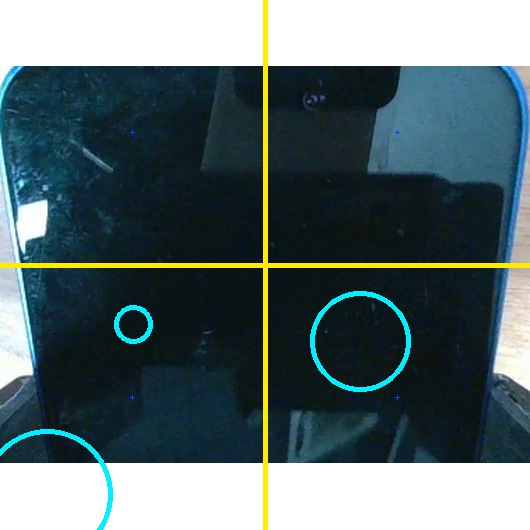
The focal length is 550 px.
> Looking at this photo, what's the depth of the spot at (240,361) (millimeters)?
The camera is 86 mm from the spot at (240,361).
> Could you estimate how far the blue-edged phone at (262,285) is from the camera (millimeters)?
Looks like 82 mm.
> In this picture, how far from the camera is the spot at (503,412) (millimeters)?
Close to 78 mm.
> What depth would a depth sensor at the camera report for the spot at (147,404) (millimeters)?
89 mm or so.
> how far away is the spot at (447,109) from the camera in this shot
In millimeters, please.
Its depth is about 73 mm.
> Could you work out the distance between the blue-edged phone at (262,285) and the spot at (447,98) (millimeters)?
Just about 37 mm.
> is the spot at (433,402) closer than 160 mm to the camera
yes
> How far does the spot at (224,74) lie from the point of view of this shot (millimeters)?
Roughly 72 mm from the viewpoint.
